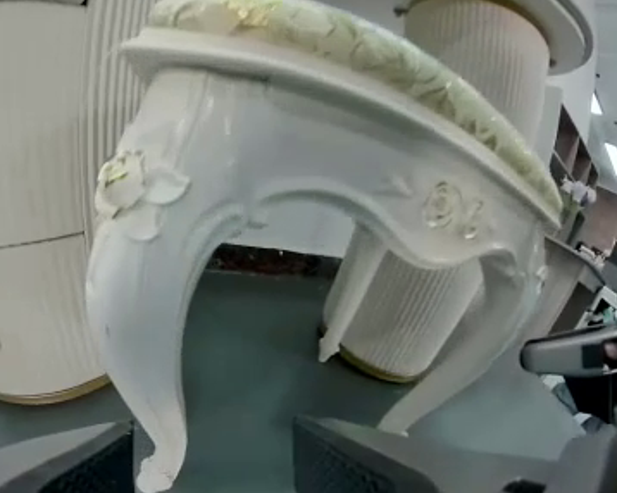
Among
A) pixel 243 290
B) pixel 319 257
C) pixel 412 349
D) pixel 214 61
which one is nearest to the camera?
pixel 214 61

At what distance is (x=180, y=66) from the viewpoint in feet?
0.311

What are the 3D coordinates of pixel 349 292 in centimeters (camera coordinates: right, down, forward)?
(7.6, 8.2, 49.3)

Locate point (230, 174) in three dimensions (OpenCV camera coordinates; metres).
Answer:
(-0.034, -0.034, 0.116)

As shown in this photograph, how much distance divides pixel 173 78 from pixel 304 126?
0.202 ft

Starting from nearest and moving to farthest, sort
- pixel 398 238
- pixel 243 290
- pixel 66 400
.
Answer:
pixel 398 238 < pixel 66 400 < pixel 243 290

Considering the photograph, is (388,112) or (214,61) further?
(388,112)

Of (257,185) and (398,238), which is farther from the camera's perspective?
(398,238)

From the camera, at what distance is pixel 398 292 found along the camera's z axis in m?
0.500

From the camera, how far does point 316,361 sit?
525mm

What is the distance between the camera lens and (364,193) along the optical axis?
0.490ft

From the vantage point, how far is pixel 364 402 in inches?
18.25

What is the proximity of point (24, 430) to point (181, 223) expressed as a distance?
0.400 metres

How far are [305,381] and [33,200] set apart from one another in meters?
0.501

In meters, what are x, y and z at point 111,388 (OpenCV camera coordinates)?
(-0.295, 0.219, 0.283)

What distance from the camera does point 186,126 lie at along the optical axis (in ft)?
0.338

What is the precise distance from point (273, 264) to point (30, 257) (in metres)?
0.803

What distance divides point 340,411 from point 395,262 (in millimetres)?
280

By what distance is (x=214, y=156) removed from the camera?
0.111 meters

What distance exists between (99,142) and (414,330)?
0.587 metres

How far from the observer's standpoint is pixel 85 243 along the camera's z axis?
21.3 cm

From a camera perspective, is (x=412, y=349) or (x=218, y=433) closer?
(x=218, y=433)

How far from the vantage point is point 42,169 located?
15.7cm
